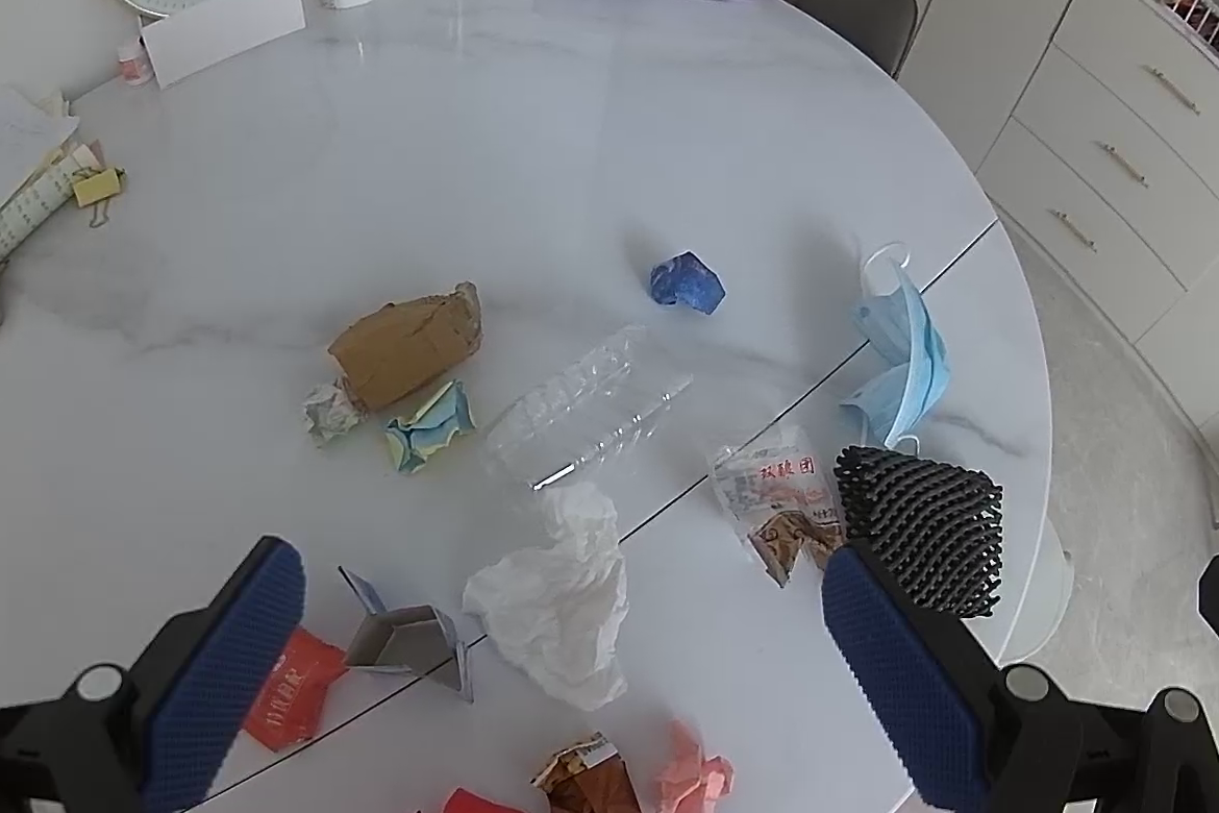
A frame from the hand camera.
Spin the picture half a turn in its own plane. Which side of the pink tissue seen at (692, 782) is the brown wrapper seen at (397, 349) on then, left or right?
right
If you rotated this photo by 180 degrees, would the brown wrapper seen at (397, 349) be the higher of the two, compared with the pink tissue seen at (692, 782)?
no
If the photo is rotated 180 degrees, on which side of the pink tissue seen at (692, 782) does the brown wrapper seen at (397, 349) appear, left or right?
right
